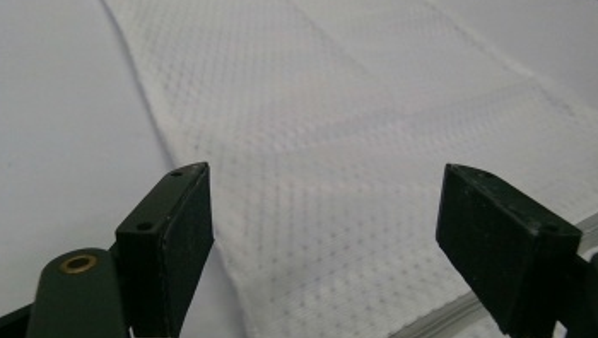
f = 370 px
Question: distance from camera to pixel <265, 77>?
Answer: 24 centimetres.

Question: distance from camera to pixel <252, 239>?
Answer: 16 centimetres.

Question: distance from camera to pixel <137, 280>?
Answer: 7 centimetres.

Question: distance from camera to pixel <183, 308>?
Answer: 8 centimetres.

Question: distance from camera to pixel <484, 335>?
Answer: 15 centimetres.

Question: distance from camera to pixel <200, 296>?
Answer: 14 centimetres.

